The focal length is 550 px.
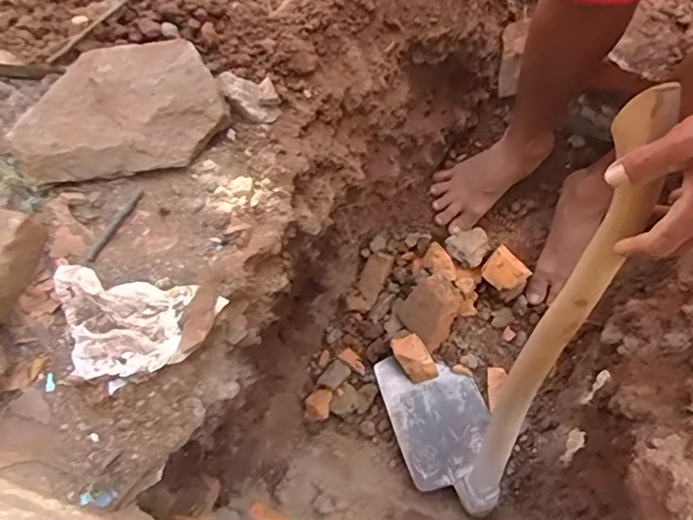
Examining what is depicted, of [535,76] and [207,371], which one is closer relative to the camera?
[207,371]

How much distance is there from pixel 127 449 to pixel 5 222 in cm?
25.5

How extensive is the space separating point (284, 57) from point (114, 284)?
13.64 inches

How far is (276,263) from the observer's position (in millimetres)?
643

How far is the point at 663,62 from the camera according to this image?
834mm

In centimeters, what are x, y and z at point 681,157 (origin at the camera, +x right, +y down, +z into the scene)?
(22.6, -6.9, 35.4)

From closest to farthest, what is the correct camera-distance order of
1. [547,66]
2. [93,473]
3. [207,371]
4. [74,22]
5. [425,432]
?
1. [93,473]
2. [207,371]
3. [74,22]
4. [547,66]
5. [425,432]

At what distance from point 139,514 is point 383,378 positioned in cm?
51.5

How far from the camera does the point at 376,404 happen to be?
963mm

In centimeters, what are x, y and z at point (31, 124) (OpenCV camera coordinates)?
(-34.0, -14.7, 61.2)

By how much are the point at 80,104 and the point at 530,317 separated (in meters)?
0.782

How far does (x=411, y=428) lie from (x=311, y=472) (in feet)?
0.591

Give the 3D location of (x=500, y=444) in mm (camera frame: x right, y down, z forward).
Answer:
(210, 250, 728)

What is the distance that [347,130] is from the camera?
2.635 ft

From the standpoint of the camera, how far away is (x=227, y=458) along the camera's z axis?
786 millimetres

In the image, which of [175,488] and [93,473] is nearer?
[93,473]

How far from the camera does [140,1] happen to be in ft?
2.138

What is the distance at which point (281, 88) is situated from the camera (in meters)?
0.697

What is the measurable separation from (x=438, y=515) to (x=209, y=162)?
64.7 cm

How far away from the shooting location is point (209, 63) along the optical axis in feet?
2.242

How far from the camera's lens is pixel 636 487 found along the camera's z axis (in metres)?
0.594

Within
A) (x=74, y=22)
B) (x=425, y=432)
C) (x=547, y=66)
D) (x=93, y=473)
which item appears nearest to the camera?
(x=93, y=473)

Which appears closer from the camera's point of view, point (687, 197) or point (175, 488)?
point (687, 197)
